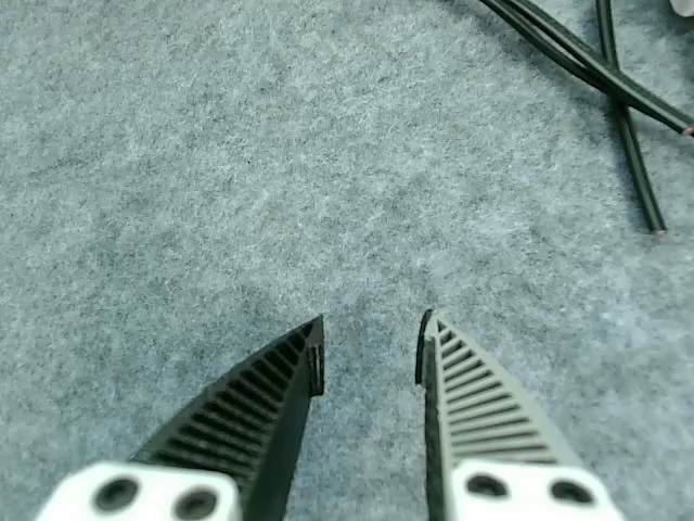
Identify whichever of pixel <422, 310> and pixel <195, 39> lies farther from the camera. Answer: Pixel <195, 39> is more distant.
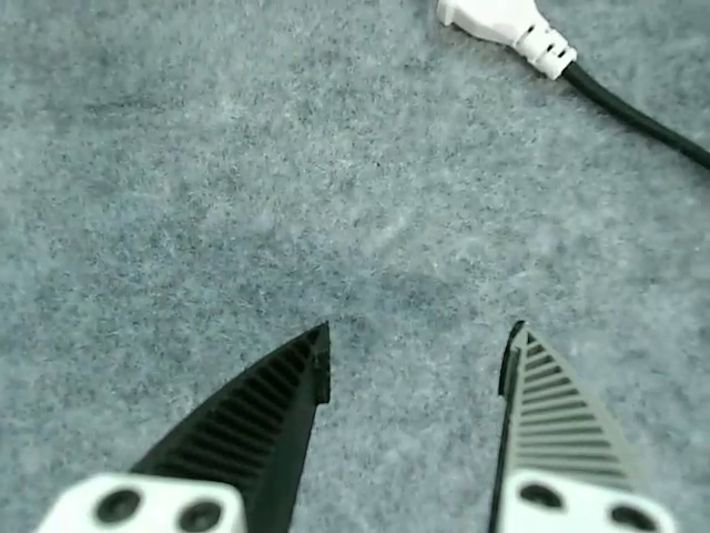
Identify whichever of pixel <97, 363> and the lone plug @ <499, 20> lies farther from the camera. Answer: Pixel <97, 363> is more distant.
